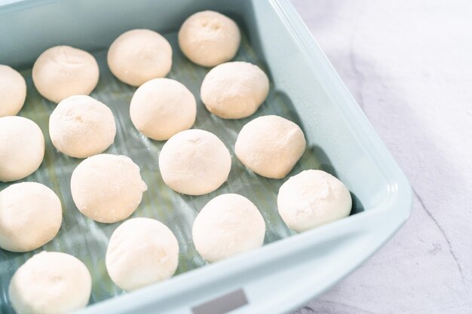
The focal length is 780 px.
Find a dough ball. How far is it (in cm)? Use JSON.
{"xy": [107, 187], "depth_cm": 53.1}
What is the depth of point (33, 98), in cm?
60.5
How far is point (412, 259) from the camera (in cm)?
54.1
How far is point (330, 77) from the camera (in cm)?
52.5
